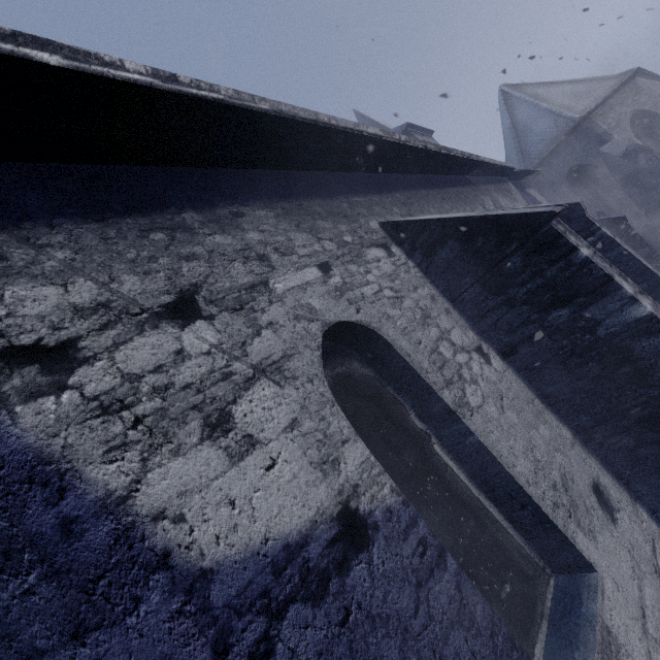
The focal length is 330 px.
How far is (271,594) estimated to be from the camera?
4.51 feet

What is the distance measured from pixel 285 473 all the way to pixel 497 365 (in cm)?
264

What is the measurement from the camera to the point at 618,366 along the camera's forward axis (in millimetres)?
3004

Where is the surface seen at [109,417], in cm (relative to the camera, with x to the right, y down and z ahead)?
(-97, 38, 145)

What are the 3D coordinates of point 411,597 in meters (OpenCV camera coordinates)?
(0.41, 1.34, 1.65)

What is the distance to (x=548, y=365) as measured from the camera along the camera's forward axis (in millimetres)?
3355

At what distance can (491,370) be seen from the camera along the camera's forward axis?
3.29 metres

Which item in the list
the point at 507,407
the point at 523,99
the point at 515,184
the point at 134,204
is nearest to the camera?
the point at 134,204

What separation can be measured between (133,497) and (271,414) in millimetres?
723

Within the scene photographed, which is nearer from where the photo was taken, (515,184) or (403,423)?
(403,423)

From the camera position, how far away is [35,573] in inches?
42.1

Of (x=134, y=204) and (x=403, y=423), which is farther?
(x=403, y=423)

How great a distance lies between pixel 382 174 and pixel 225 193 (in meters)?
3.02

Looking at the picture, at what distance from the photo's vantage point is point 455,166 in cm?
676

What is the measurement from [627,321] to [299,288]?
2.83 m

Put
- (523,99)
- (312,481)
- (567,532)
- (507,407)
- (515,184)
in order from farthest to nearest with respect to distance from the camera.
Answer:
(523,99) → (515,184) → (507,407) → (567,532) → (312,481)

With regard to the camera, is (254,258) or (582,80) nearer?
(254,258)

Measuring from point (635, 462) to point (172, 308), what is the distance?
169 inches

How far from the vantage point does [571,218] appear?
616 cm

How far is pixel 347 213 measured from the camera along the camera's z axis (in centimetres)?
369

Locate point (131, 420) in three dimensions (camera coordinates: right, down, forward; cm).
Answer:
(-89, 41, 148)

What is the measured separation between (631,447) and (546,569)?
4.95ft

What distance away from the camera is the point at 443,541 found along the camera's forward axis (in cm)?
230
